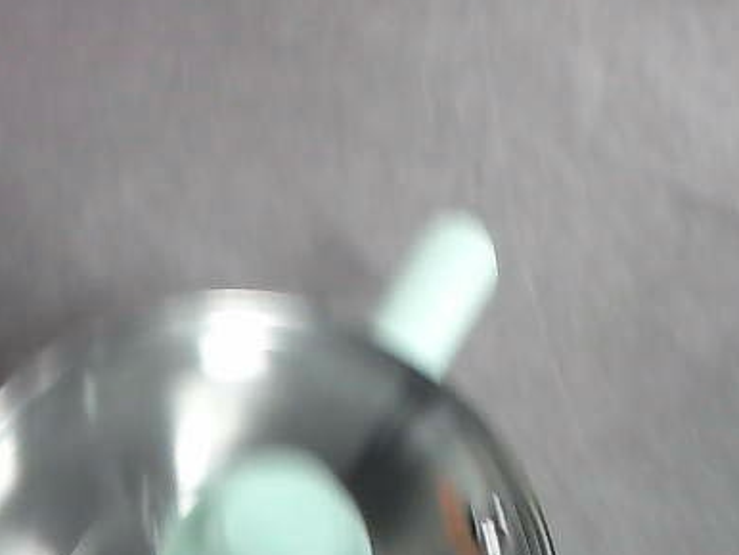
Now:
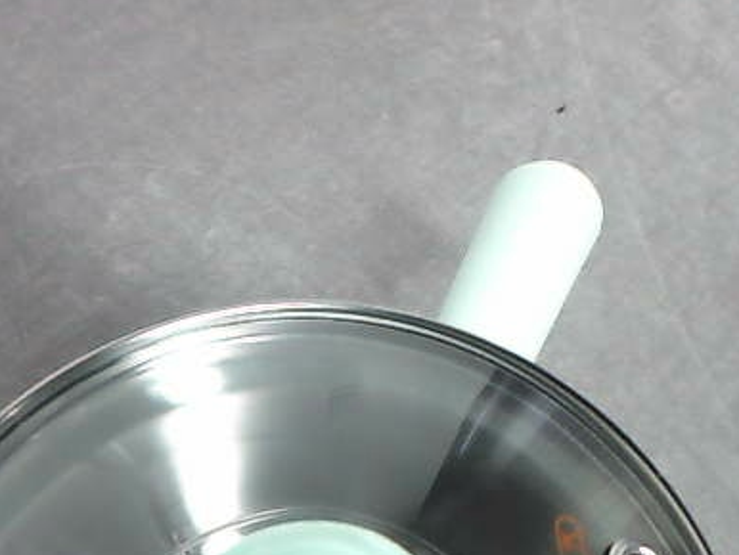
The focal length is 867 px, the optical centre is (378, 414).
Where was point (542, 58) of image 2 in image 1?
[468, 130]
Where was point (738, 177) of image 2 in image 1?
[614, 250]
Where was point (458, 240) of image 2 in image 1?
[384, 274]
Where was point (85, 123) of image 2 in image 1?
[70, 132]
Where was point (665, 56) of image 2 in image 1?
[567, 142]
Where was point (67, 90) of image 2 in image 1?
[56, 101]
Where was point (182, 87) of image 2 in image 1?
[159, 112]
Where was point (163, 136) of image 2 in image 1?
[139, 153]
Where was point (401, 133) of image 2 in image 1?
[344, 177]
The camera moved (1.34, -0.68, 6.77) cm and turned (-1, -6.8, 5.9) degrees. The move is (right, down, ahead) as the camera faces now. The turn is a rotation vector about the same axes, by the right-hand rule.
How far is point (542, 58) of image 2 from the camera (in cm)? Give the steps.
Match in image 1: (468, 130)
Lens distortion: small
With the camera's turn undone = (468, 130) rotated by (1, 6.8, -5.9) degrees = (543, 95)
Disparity in y = 95 - 58 = 37 px
Pixels from centre = 95 - 414 = -319 px
Depth = (focal length × move down - pixels from centre × move ahead) / disparity = (867 × (-0.68) - (-319) × 6.77) / 37 = (-589.56 - (-2159.63)) / 37 = 1570.07 / 37 = 42.4 cm
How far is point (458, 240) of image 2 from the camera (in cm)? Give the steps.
Match in image 1: (384, 274)
Lens distortion: small
With the camera's turn undone = (384, 274) rotated by (1, 6.8, -5.9) degrees = (472, 252)
Disparity in x = 472 - 458 = 14 px
Pixels from centre = 472 - 378 = 94 px
Depth = (focal length × move right - pixels from centre × move ahead) / disparity = (867 × 1.34 - 94 × 6.77) / 14 = (1161.78 - 636.38) / 14 = 525.4 / 14 = 37.5 cm
